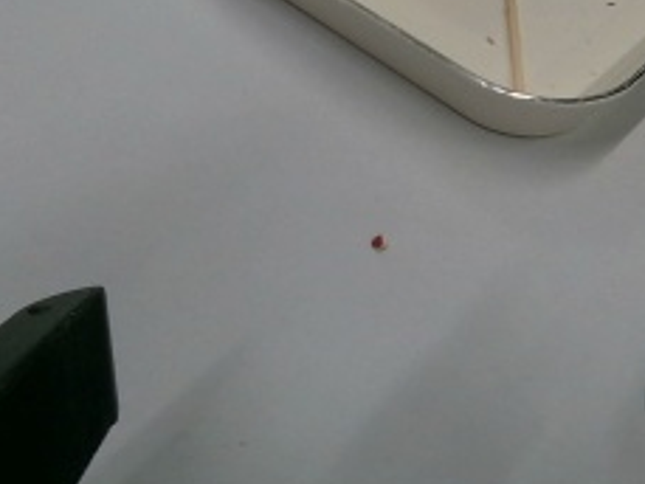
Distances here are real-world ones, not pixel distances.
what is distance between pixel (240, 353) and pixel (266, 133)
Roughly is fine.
6 centimeters
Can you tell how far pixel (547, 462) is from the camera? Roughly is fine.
12 centimeters
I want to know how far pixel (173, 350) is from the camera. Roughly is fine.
13 centimeters
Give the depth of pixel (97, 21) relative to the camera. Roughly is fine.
19 centimeters
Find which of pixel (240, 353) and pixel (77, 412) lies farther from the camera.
pixel (240, 353)
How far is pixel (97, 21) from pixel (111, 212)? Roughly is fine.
7 centimeters
